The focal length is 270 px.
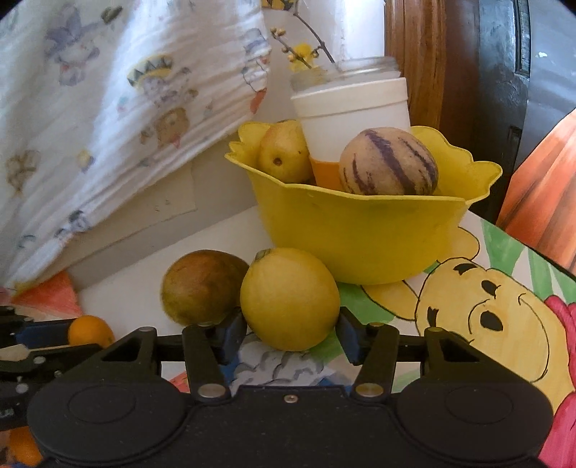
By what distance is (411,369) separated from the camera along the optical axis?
13.8cm

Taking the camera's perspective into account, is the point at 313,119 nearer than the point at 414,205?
No

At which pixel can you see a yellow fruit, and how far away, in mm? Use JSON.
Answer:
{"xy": [283, 156], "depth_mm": 203}

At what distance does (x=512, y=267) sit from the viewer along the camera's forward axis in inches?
8.00

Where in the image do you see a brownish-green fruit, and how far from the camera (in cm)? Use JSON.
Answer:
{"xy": [202, 288], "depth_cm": 15.1}

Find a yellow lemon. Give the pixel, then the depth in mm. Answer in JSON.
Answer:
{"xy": [289, 304], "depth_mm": 116}

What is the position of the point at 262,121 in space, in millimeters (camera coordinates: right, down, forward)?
(-27, -123, 241)

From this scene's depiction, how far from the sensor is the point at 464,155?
0.196 metres

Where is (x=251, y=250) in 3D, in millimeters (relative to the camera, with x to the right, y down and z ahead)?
(-35, 2, 240)

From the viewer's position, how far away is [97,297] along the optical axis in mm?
191

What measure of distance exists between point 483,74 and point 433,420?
1.726 ft

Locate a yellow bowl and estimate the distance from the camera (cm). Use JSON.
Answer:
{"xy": [360, 234], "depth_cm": 14.3}

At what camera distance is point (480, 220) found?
0.841 ft

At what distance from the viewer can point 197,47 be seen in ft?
0.506

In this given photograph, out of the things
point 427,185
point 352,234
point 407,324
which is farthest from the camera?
point 407,324

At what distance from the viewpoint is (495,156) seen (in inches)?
14.36

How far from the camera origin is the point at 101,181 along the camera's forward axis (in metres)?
0.159

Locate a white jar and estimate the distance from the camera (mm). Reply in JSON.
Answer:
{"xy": [353, 107], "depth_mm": 136}

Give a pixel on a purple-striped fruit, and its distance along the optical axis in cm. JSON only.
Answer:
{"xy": [389, 167], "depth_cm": 11.3}

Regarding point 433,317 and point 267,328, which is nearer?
point 267,328

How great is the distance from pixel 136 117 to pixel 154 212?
9.8cm

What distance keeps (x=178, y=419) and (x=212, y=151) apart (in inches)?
8.92

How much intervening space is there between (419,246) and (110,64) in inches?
9.75
